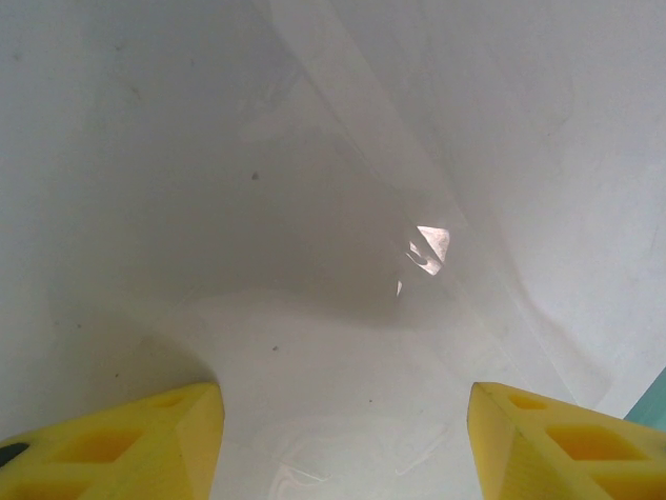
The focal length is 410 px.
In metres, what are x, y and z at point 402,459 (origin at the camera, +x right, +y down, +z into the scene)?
(0.022, 0.065, 0.128)

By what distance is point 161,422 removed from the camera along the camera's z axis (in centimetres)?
7.1

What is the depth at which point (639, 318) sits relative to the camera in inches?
5.34

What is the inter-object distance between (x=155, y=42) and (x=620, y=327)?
0.503 feet

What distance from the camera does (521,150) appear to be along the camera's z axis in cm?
9.1

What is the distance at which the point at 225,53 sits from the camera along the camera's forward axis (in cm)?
6.6

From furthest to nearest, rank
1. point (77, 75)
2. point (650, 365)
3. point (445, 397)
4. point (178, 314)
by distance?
1. point (650, 365)
2. point (445, 397)
3. point (178, 314)
4. point (77, 75)

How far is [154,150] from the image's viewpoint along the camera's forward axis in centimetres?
6.9

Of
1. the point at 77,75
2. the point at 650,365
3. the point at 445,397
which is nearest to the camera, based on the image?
the point at 77,75

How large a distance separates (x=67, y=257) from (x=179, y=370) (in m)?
0.03

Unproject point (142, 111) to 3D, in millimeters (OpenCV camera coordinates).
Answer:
(-30, -22, 66)

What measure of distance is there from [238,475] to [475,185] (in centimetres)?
9.5

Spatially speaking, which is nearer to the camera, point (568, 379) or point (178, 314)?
point (178, 314)

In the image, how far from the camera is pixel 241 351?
0.09m

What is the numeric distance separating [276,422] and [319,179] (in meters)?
0.06

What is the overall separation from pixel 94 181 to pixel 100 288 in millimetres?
20

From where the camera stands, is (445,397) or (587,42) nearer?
(587,42)

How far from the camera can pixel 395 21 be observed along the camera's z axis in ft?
0.24

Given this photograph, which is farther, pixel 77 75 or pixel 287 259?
pixel 287 259

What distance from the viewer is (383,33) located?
72 millimetres

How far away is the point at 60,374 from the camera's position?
0.265ft

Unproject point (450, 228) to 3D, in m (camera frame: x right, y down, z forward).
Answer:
(0.027, -0.005, 0.095)

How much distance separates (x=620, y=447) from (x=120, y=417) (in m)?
0.08
